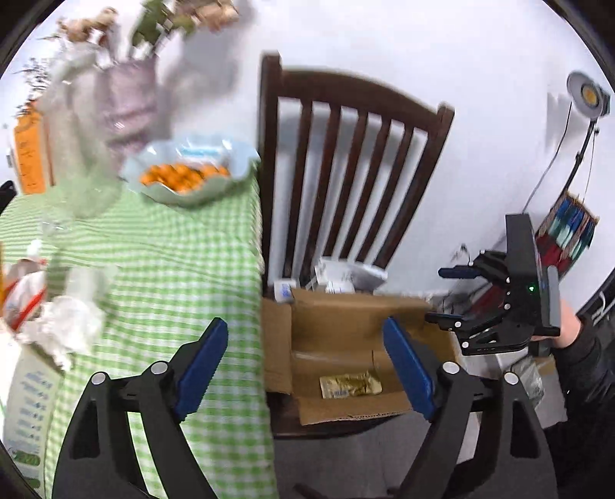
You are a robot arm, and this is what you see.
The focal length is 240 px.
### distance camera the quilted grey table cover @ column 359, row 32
I'd need a view that shows the quilted grey table cover, and this one doesn't.

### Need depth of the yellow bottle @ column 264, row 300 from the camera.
I can't find the yellow bottle in this picture.

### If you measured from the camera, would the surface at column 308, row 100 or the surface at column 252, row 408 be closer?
Looks like the surface at column 252, row 408.

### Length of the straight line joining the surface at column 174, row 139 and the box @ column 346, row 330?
Best guess: 513mm.

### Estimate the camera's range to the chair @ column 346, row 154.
That's 446mm.

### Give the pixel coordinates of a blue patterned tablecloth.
I can't find the blue patterned tablecloth in this picture.

